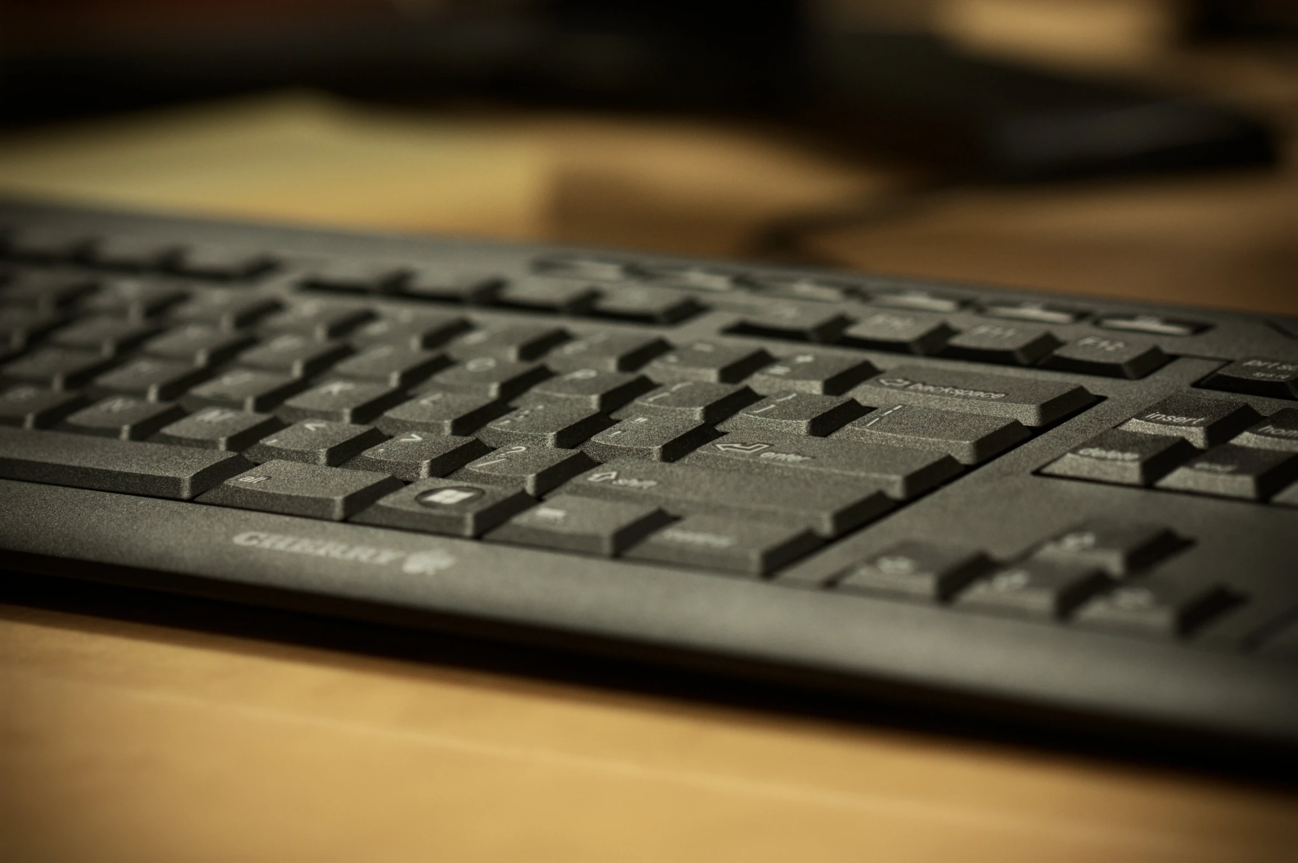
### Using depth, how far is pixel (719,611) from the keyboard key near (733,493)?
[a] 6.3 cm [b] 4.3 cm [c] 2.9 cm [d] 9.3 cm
c

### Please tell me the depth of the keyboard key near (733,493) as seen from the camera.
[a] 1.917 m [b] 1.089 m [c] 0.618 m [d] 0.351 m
d

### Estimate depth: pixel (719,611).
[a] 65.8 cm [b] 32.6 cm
b

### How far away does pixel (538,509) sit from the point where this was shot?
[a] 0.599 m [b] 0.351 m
b

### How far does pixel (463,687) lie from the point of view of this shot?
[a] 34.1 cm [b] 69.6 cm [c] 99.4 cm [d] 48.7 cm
a

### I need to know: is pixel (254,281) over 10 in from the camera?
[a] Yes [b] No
a

